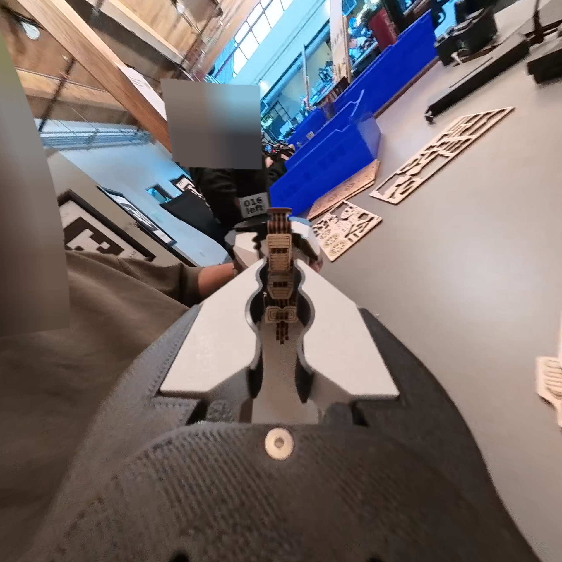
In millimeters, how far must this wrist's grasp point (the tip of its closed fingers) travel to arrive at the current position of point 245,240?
106

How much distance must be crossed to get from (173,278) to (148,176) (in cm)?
528.1

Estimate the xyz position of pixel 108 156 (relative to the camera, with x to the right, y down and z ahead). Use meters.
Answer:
(-2.979, -2.149, 4.077)

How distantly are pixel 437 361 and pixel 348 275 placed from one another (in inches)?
6.06

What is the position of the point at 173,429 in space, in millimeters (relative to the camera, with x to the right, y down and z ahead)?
(-25, 35, 56)

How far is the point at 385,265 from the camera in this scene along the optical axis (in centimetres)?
26.4

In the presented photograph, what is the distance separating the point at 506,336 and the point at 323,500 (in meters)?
0.17

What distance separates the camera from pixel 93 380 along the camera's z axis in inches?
9.09

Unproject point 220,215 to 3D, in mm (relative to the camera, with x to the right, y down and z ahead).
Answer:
(-321, -349, 1256)

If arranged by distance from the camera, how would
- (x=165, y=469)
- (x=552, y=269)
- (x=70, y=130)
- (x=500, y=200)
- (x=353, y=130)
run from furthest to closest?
1. (x=70, y=130)
2. (x=353, y=130)
3. (x=500, y=200)
4. (x=552, y=269)
5. (x=165, y=469)

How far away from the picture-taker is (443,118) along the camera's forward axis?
40.0cm

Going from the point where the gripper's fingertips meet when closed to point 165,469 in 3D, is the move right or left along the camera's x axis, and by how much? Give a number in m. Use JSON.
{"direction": "left", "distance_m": 0.023}

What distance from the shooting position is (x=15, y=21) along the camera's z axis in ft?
7.72

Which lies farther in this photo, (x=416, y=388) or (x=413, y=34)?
(x=413, y=34)

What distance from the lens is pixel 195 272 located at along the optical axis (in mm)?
464

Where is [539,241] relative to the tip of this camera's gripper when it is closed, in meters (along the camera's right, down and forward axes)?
(0.183, -0.014, 0.014)

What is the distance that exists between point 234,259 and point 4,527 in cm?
25.7

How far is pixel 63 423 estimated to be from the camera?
19.6 centimetres

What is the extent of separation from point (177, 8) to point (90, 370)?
19.667ft

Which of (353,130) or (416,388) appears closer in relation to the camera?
(416,388)

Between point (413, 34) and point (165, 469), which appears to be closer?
point (165, 469)

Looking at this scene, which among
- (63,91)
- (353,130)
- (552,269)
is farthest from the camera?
(63,91)

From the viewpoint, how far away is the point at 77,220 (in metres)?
0.72

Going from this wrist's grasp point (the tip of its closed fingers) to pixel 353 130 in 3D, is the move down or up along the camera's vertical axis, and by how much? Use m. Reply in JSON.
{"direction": "up", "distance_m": 0.274}

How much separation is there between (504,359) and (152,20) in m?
5.91

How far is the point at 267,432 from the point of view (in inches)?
2.05

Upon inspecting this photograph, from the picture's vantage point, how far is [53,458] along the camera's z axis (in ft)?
0.59
